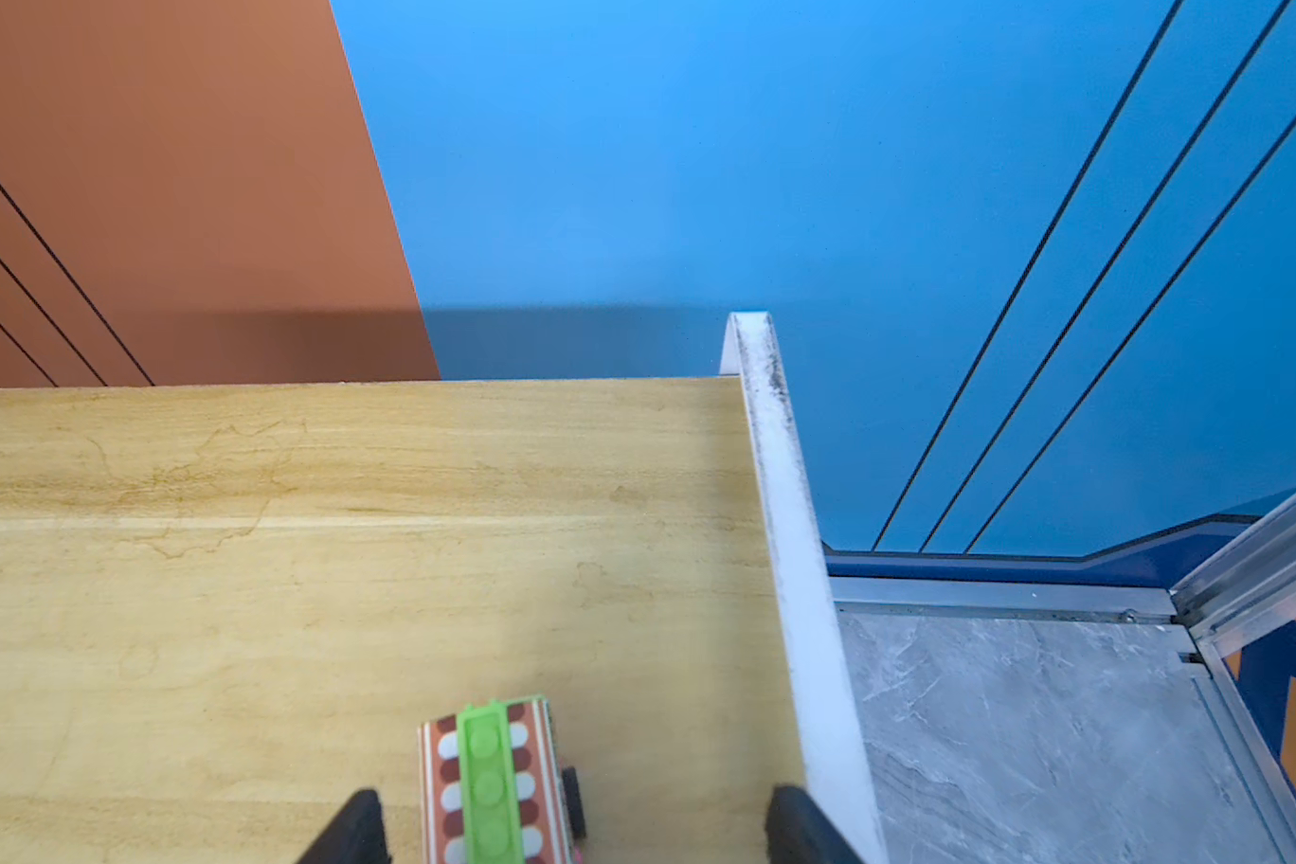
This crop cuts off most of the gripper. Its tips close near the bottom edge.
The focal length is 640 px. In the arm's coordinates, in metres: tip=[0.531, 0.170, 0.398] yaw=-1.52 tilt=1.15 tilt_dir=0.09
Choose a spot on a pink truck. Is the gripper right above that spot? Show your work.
Pink truck: pixel (510, 839)
Where the gripper would land: (591, 862)
Gap right in the image ≈ -0.013 m
Gap up in the image ≈ 0.002 m
Image right, in the arm's axes = (cos(yaw), sin(yaw)) = (cos(-1.52), sin(-1.52)) = (0.051, -0.999)
Image up, in the arm's axes = (-sin(yaw), cos(yaw)) = (0.999, 0.051)
Move = gap right × image right + gap up × image up = -0.013 × (0.051, -0.999) + 0.002 × (0.999, 0.051) = (0.001, 0.013) m
Target = tip + move = (0.531, 0.170) + (0.001, 0.013) = (0.532, 0.183) m
Length of the move = √(0.001² + 0.013²) = 0.013 m
Lined up (within 0.02 m)? 0.013 < 0.02, so yes
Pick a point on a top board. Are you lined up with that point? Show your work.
Top board: pixel (131, 612)
Where the gripper would land: (591, 862)
Gap right in the image ≈ -0.126 m
Gap up in the image ≈ 0.057 m
Image right, in the arm's axes = (cos(yaw), sin(yaw)) = (cos(-1.52), sin(-1.52)) = (0.051, -0.999)
Image up, in the arm's axes = (-sin(yaw), cos(yaw)) = (0.999, 0.051)
Move = gap right × image right + gap up × image up = -0.126 × (0.051, -0.999) + 0.057 × (0.999, 0.051) = (0.051, 0.129) m
Target = tip + move = (0.531, 0.170) + (0.051, 0.129) = (0.582, 0.299) m
Length of the move = √(0.051² + 0.129²) = 0.139 m
Lined up (within 0.02 m)? 0.139 ≥ 0.02, so no
